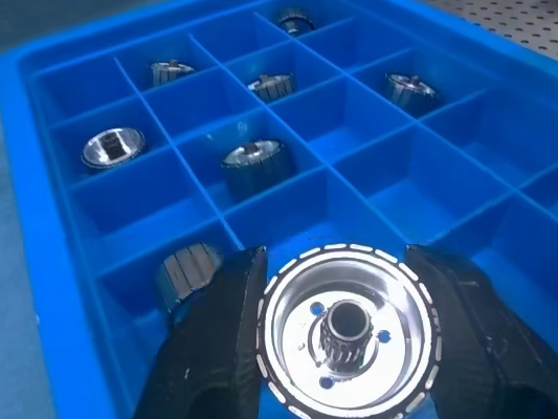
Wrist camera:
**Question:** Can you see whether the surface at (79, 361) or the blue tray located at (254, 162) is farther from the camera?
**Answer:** The blue tray located at (254, 162).

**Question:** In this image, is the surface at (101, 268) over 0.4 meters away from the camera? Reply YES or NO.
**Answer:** NO.

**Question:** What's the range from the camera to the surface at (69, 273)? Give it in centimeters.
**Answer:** About 14.0 centimeters.

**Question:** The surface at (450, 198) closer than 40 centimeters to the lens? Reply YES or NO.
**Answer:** YES.

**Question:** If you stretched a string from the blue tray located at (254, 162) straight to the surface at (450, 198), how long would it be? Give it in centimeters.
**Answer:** About 9.7 centimeters.

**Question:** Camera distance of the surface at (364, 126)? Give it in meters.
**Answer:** About 0.238 meters.

